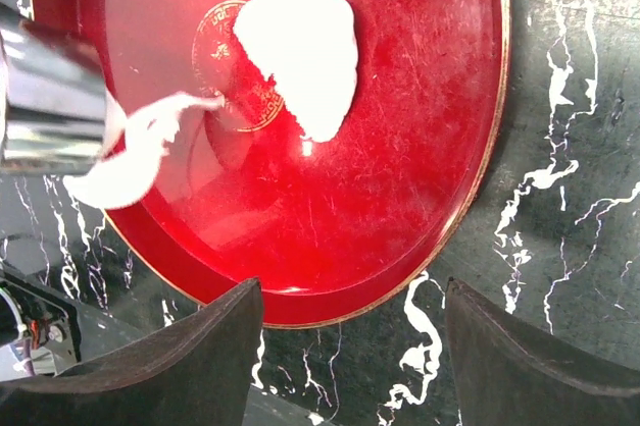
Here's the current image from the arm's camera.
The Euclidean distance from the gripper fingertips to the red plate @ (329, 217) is 11cm.
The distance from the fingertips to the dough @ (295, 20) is 14cm.
